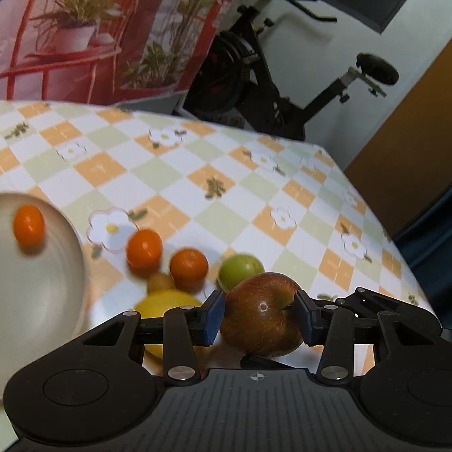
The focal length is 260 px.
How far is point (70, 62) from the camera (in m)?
0.513
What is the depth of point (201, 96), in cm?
128.2
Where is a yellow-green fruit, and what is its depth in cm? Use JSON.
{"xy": [239, 267], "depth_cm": 24.0}
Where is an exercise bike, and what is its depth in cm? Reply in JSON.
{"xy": [223, 87], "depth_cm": 120.5}
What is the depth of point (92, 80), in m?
0.647
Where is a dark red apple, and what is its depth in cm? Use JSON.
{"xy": [258, 324], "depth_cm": 14.6}
